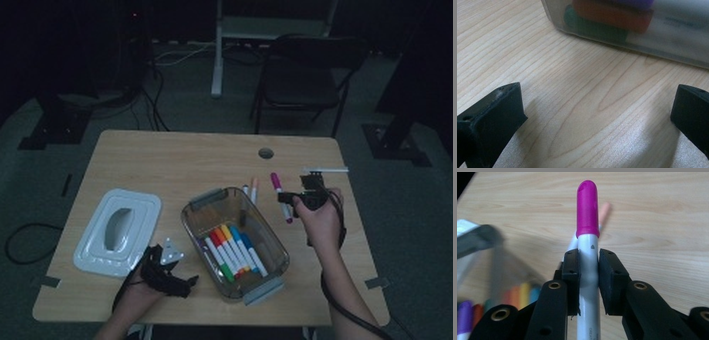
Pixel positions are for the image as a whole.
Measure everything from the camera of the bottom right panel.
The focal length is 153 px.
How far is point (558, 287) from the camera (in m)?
0.072
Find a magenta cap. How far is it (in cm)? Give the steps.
Position in the image: (586, 210)
Endpoints: (577, 209), (597, 209)
Size in pixels = 597 − 577 = 20 px
True size ≈ 1.5 cm
Distance from the camera = focal length × true size ÷ size in pixels = 153 × 1.5 ÷ 20 = 11.5 cm
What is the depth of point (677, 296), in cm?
18.1
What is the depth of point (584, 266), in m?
0.096
